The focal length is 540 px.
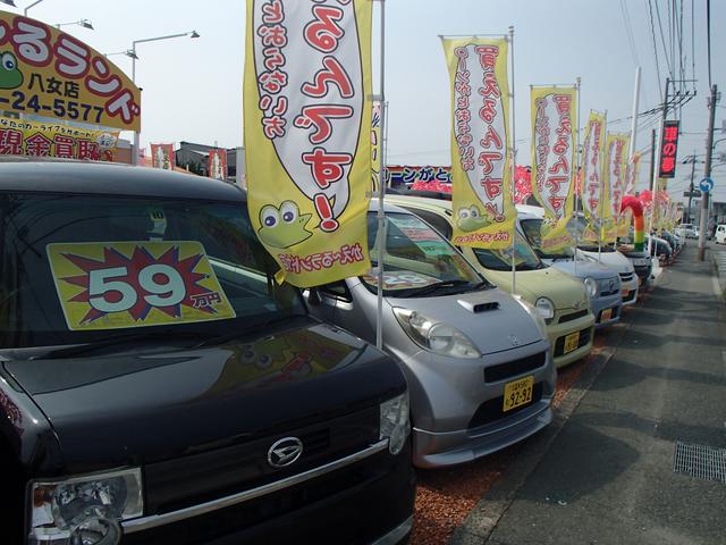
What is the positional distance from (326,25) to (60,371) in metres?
2.48

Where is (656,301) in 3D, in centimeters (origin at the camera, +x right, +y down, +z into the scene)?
(618, 61, 1131)

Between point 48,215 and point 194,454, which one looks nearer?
point 194,454

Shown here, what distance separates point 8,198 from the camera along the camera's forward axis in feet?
7.54

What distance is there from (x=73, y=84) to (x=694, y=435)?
271 inches

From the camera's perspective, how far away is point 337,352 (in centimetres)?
232

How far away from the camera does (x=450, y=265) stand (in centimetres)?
473

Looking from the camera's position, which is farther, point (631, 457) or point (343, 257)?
point (631, 457)

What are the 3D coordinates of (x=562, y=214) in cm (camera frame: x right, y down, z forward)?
(288, -84, 776)

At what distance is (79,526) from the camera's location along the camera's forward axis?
1.51 meters

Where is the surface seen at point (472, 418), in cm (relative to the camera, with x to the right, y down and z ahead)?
(69, 92, 339)

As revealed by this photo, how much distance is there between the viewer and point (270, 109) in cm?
318

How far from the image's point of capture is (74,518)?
59.9 inches

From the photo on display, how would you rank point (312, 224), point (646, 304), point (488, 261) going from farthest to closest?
point (646, 304) → point (488, 261) → point (312, 224)

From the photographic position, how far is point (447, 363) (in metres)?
3.40

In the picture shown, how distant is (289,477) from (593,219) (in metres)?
9.31

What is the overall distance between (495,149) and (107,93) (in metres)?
4.42

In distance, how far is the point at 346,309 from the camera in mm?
3955

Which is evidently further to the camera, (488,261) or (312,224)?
(488,261)

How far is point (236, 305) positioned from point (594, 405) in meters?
3.84

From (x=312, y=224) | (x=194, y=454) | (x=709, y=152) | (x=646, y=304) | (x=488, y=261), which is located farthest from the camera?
(x=709, y=152)

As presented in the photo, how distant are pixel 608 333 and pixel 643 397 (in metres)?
2.93

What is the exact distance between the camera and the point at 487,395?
343cm
